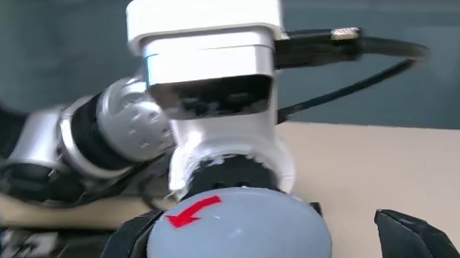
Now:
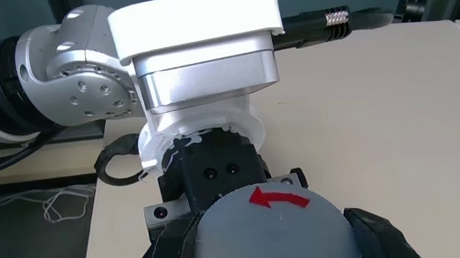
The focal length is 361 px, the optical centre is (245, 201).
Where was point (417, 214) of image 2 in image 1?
out of view
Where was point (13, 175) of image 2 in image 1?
[94, 219]
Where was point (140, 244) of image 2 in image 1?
out of view
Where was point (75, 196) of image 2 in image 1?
hidden
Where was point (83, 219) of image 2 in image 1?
out of view
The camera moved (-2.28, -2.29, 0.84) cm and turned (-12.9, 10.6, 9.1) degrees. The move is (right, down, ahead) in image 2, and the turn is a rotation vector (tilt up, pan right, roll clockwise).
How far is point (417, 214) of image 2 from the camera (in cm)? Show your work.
Same point in image 1: out of view, so can't triangulate
Depth by eye ≈ 37.3 cm
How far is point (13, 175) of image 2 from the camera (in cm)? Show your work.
Same point in image 1: (94, 219)
Lens distortion: small
Corrected for the turn = (94, 219) rotated by (12.9, -10.6, -9.1) degrees = (5, 167)
Disparity in x = 5 - 13 = -8 px, too small to triangulate
Depth by eye ≈ 108.7 cm
